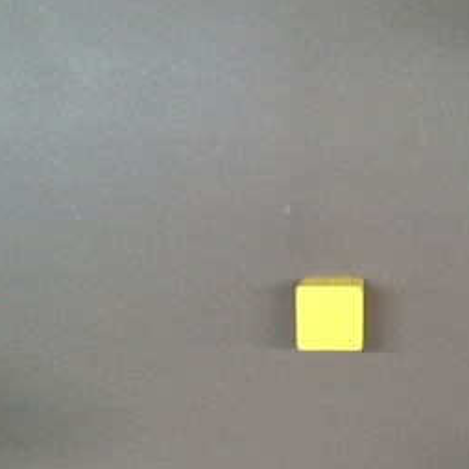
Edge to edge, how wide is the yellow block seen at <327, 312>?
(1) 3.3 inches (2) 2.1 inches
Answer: 2
